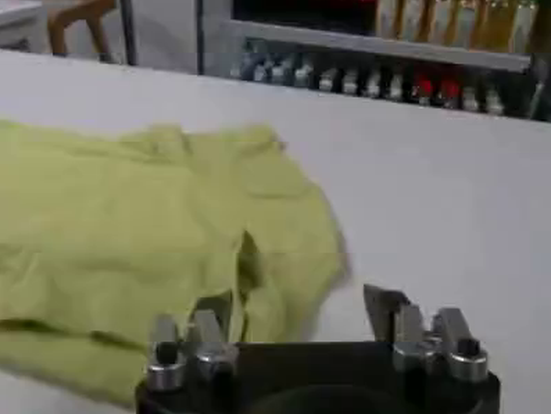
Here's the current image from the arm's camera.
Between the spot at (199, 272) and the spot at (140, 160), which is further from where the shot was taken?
Probably the spot at (140, 160).
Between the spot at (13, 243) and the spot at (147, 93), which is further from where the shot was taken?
Probably the spot at (147, 93).
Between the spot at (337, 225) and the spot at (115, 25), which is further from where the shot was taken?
Probably the spot at (115, 25).
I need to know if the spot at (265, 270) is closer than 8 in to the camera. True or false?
false
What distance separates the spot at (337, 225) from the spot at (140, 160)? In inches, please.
roughly 8.6 in
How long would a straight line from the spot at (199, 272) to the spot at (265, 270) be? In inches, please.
Just about 1.9 in.
